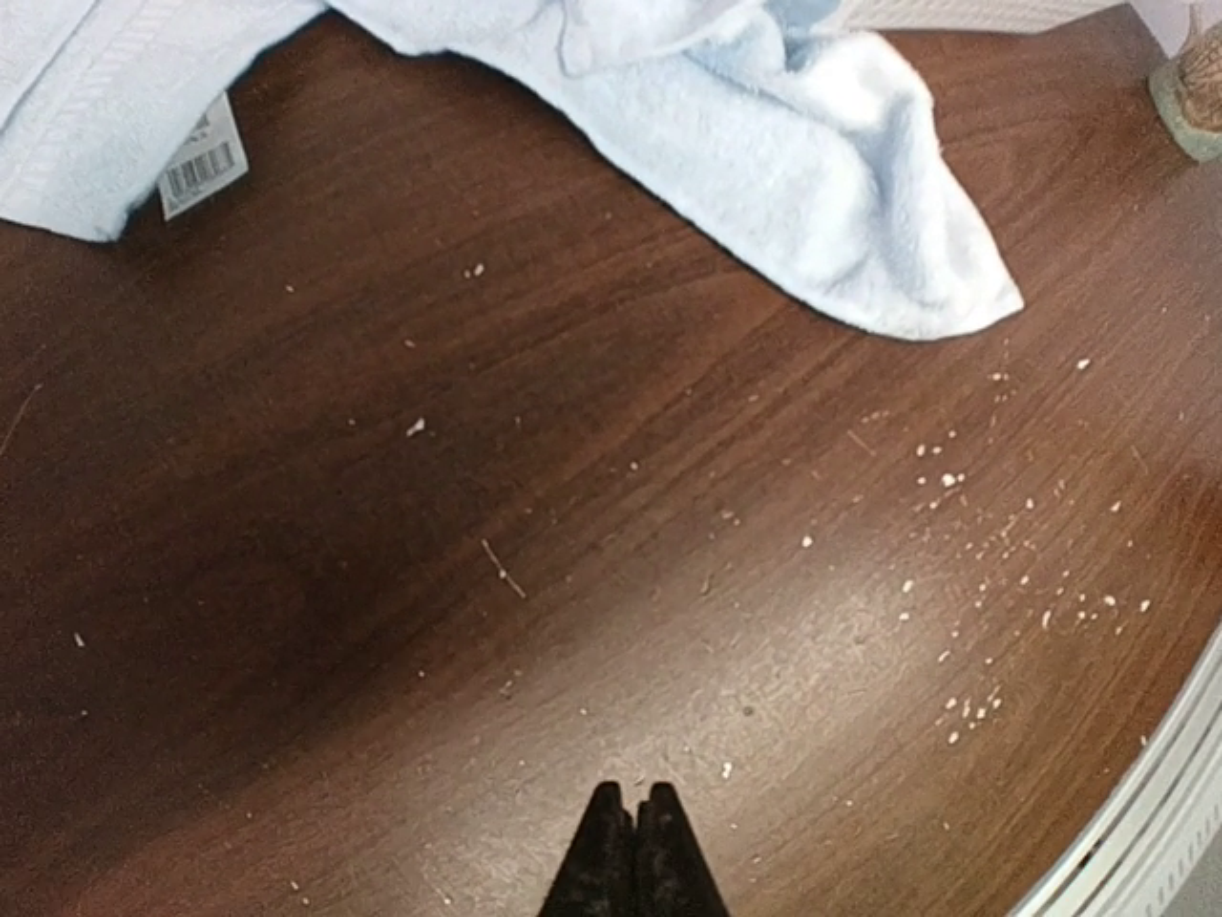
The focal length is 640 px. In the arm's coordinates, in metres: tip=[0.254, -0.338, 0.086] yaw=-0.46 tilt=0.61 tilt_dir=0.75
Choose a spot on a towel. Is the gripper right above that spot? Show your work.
Towel: pixel (783, 132)
Where the gripper would land: (566, 710)
Gap right in the image: about 0.061 m
Gap up in the image: about 0.175 m
Image right, in the arm's axes = (cos(yaw), sin(yaw)) = (cos(-0.46), sin(-0.46)) = (0.896, -0.444)
Image up, in the arm's axes = (-sin(yaw), cos(yaw)) = (0.444, 0.896)
Move = gap right * image right + gap up * image up = 0.061 * (0.896, -0.444) + 0.175 * (0.444, 0.896) = (0.132, 0.130) m
Goal = tip + move = (0.254, -0.338) + (0.132, 0.130) = (0.386, -0.208) m
Length of the move = sqrt(0.132^2 + 0.130^2) = 0.185 m
Lined up (within 0.02 m)? 0.185 >= 0.02, so no
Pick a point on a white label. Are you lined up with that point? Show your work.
White label: pixel (210, 161)
Where the gripper would land: (566, 710)
Gap right in the image: about -0.119 m
Gap up in the image: about 0.157 m
Image right, in the arm's axes = (cos(yaw), sin(yaw)) = (cos(-0.46), sin(-0.46)) = (0.896, -0.444)
Image up, in the arm's axes = (-sin(yaw), cos(yaw)) = (0.444, 0.896)
Move = gap right * image right + gap up * image up = -0.119 * (0.896, -0.444) + 0.157 * (0.444, 0.896) = (-0.037, 0.194) m
Goal = tip + move = (0.254, -0.338) + (-0.037, 0.194) = (0.217, -0.144) m
Length of the move = sqrt((-0.037)^2 + 0.194^2) = 0.197 m
Lined up (within 0.02 m)? 0.197 >= 0.02, so no
